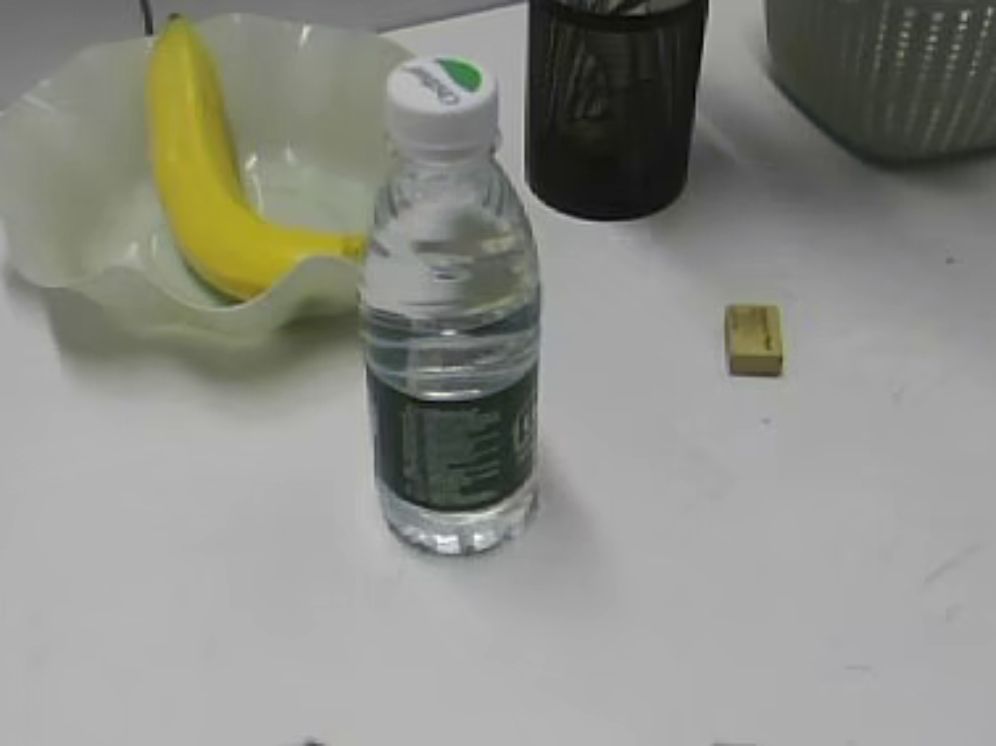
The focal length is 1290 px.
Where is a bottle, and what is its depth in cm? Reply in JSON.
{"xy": [451, 344], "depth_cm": 38.3}
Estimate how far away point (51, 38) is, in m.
0.657
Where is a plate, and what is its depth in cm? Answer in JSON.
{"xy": [75, 185], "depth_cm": 58.2}
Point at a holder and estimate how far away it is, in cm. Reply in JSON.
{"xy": [615, 80], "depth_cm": 54.8}
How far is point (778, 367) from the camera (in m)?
0.520
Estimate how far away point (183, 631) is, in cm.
43.6
